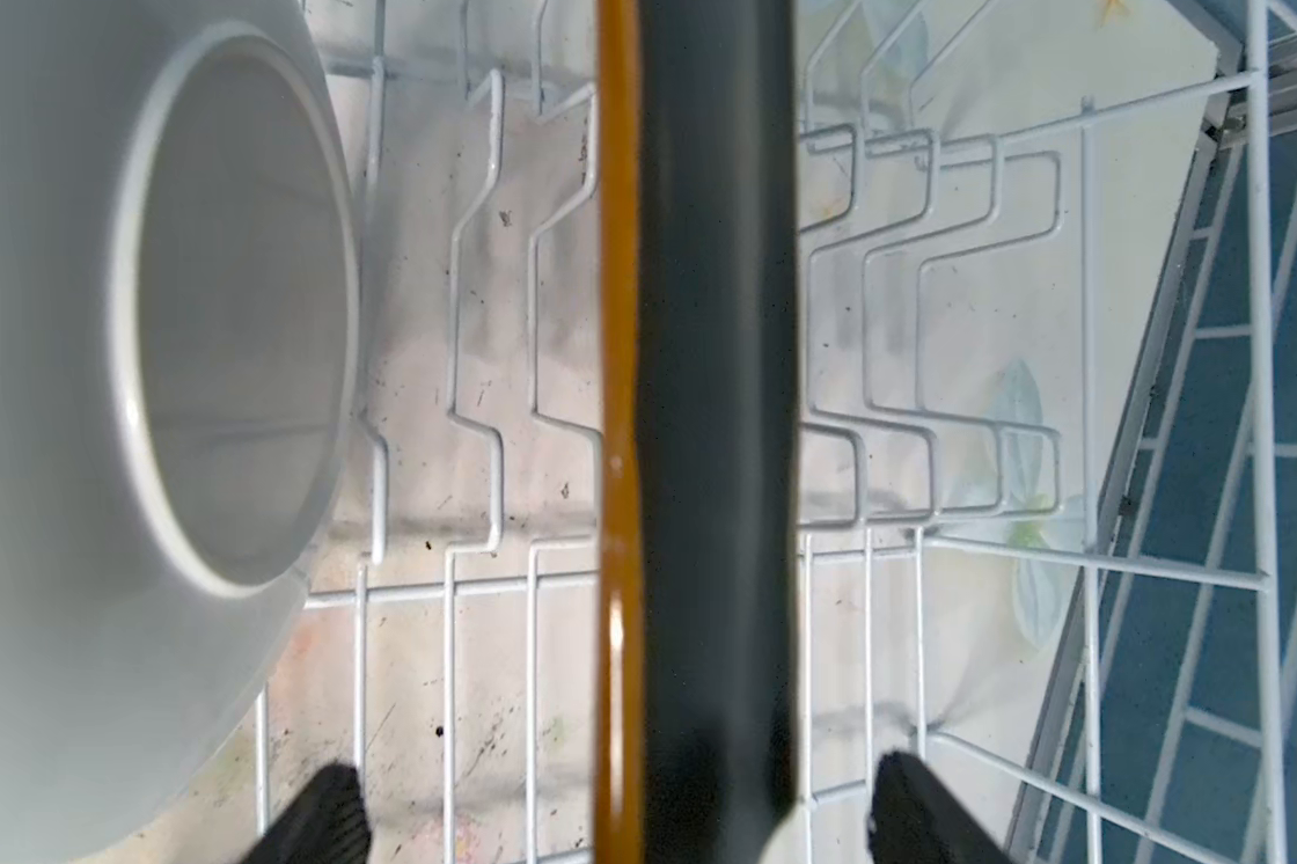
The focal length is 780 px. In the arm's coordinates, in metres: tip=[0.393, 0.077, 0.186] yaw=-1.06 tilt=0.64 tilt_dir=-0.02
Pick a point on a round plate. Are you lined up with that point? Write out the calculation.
Round plate: at (4, 236)
Where the gripper would land if it went straight down: (412, 556)
Offset right in the picture ≈ -0.069 m
Offset up in the picture ≈ 0.065 m
Picture right, in the arm's axes = (cos(yaw), sin(yaw)) = (cos(-1.06), sin(-1.06)) = (0.489, -0.872)
Picture up, in the arm's axes = (-sin(yaw), cos(yaw)) = (0.872, 0.489)
Move = offset right × picture right + offset up × picture up = -0.069 × (0.489, -0.872) + 0.065 × (0.872, 0.489) = (0.023, 0.092) m
New position = tip + move = (0.393, 0.077) + (0.023, 0.092) = (0.416, 0.169) m
Distance to move = √(0.023² + 0.092²) = 0.095 m
Lined up (within 0.02 m)? 0.095 ≥ 0.02, so no
